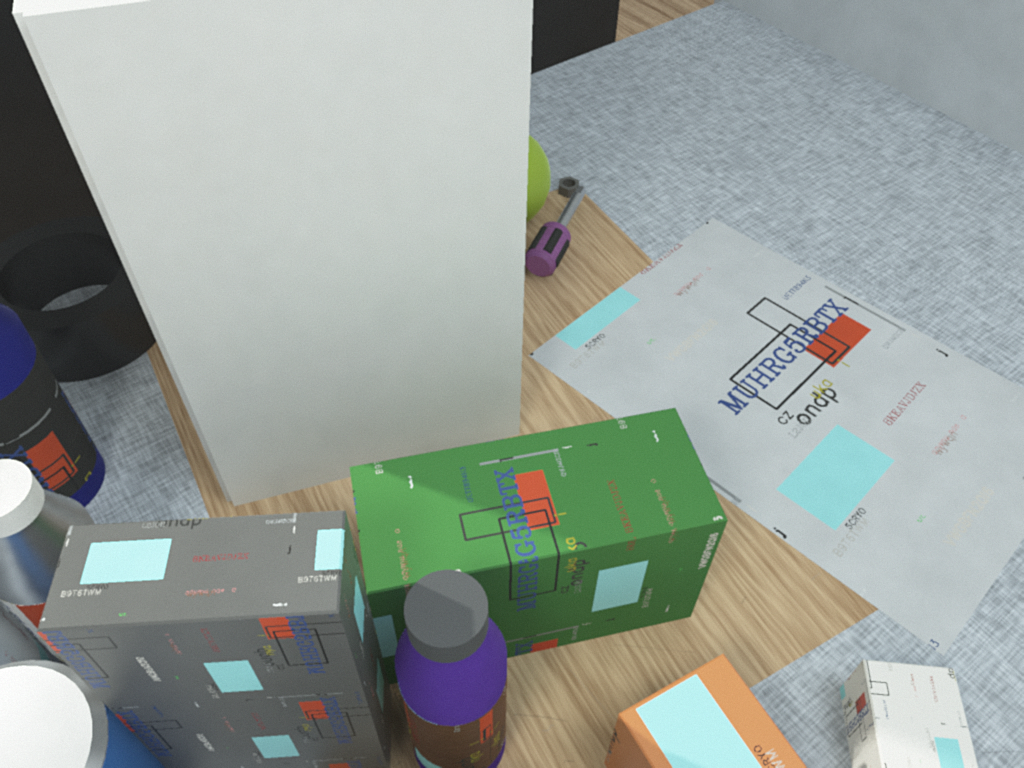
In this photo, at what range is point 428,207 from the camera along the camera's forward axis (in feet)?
1.245

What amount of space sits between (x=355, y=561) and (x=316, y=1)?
0.200 metres

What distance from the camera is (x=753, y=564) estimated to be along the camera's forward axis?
47.2cm

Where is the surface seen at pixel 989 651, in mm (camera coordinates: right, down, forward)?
(248, 139, 441)

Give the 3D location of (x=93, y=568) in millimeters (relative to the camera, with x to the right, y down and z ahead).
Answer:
(-136, 60, 277)

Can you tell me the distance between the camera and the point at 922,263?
2.100ft

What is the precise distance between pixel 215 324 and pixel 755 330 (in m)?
0.365

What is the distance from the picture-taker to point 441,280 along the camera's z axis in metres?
0.414

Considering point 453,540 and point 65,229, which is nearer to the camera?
point 453,540

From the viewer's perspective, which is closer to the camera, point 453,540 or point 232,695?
point 232,695

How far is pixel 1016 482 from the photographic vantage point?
510 mm

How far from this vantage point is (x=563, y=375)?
1.841 ft

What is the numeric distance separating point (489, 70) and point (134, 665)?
10.05 inches

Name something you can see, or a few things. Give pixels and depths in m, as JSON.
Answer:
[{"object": "box", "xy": [545, 530], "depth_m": 0.372}]

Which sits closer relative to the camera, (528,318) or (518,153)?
(518,153)

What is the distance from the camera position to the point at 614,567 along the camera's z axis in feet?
1.266

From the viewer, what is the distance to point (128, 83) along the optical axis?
0.981 feet

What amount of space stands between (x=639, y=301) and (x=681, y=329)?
0.126 ft
